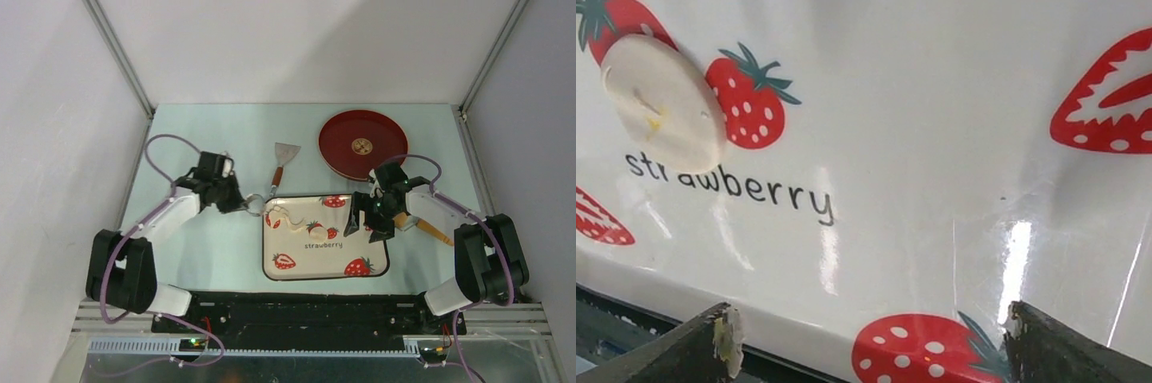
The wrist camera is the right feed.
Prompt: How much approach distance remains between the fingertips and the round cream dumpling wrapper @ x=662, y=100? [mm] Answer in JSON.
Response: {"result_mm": 77}

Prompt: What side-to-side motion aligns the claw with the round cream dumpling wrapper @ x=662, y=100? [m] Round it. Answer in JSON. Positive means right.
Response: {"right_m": -0.08}

